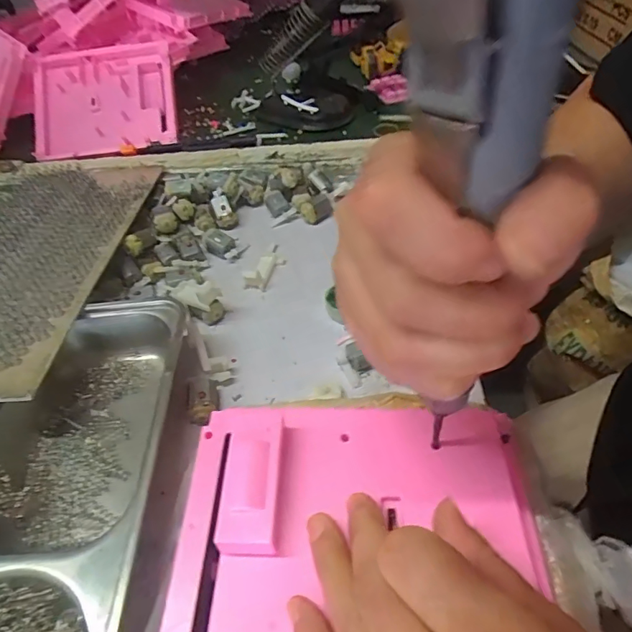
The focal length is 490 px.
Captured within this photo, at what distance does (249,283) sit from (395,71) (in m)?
0.410

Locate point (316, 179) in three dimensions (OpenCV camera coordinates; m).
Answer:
(0.000, -0.132, 0.478)

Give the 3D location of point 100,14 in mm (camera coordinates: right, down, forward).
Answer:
(-279, -392, 638)

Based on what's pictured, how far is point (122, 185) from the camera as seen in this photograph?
1.540 ft

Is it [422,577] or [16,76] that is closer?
[422,577]

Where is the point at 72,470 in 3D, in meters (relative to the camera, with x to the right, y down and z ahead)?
(-0.149, 0.094, 0.300)

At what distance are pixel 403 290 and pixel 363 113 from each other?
1.678 ft

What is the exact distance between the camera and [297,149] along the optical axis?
0.532 metres

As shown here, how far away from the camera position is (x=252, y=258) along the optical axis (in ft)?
1.440

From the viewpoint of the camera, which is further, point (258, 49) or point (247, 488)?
point (258, 49)

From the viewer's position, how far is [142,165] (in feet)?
1.729

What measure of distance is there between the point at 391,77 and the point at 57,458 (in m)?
0.586

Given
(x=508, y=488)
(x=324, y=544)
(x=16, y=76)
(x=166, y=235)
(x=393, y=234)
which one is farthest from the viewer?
(x=16, y=76)

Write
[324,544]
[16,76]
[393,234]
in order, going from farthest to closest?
[16,76], [324,544], [393,234]

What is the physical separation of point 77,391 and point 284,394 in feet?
0.469

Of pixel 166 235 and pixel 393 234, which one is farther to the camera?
pixel 166 235

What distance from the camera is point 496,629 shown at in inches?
5.36

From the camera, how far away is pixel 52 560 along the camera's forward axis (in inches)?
9.29

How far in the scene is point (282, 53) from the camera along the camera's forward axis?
0.561m

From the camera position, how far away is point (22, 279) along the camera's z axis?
36.8cm

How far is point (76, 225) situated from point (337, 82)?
0.399 m

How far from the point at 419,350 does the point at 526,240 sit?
48mm

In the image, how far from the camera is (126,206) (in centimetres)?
44.5
